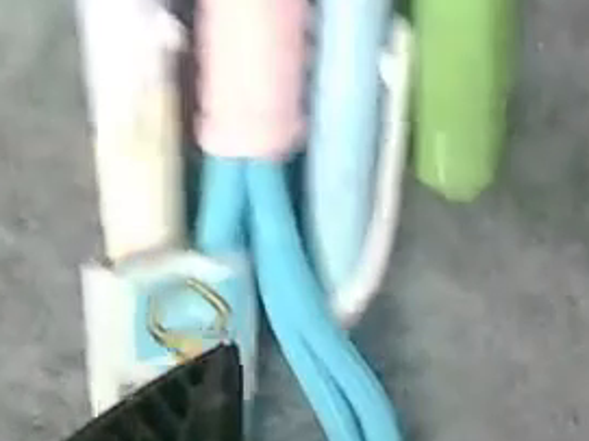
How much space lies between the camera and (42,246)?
0.529ft

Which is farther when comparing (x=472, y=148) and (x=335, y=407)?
(x=335, y=407)

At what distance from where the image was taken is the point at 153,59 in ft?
0.449

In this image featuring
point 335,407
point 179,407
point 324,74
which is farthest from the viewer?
point 335,407

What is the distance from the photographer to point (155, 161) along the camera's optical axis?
142mm

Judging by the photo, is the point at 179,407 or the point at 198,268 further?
the point at 198,268

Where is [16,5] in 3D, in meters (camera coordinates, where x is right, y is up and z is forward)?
(-0.041, 0.031, 0.145)

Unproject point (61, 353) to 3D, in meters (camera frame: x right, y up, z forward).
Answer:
(-0.040, -0.023, 0.169)

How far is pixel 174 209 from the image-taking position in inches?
5.78

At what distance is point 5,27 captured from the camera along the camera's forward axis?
14.7 cm

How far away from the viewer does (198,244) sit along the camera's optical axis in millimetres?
150

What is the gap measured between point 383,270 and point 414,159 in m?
0.022

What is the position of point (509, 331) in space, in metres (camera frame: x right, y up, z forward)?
(0.037, -0.019, 0.165)

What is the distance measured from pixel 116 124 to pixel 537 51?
6.3 cm

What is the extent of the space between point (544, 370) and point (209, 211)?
0.214 feet

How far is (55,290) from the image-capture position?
16.4 centimetres

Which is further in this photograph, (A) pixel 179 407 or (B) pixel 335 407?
(B) pixel 335 407

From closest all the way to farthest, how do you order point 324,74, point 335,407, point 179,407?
point 179,407 < point 324,74 < point 335,407

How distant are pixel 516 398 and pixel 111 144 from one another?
83 millimetres

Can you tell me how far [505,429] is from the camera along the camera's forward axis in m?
0.173

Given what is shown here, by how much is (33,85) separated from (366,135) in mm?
51

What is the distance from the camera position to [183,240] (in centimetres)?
14.9
